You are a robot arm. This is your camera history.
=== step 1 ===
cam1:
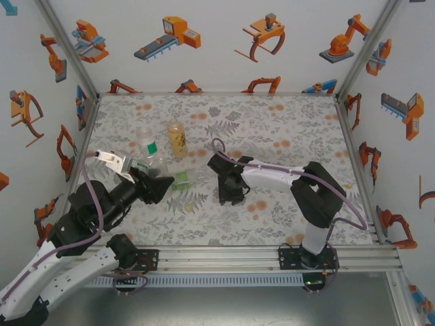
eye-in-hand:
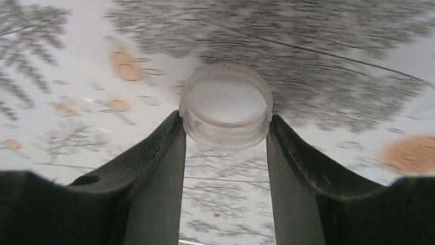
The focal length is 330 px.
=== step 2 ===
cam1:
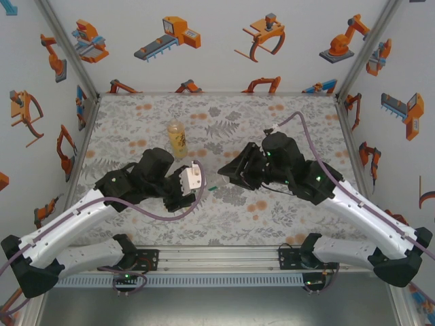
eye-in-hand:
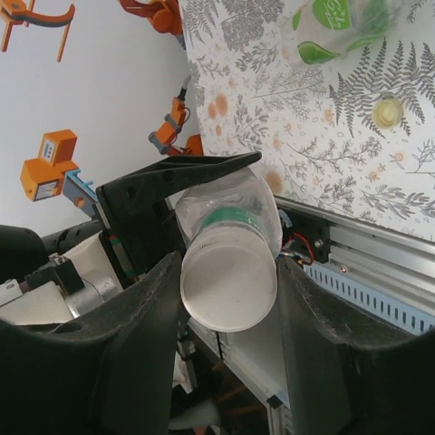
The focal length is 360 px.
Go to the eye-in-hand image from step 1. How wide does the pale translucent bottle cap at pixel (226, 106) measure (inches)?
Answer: about 1.6 in
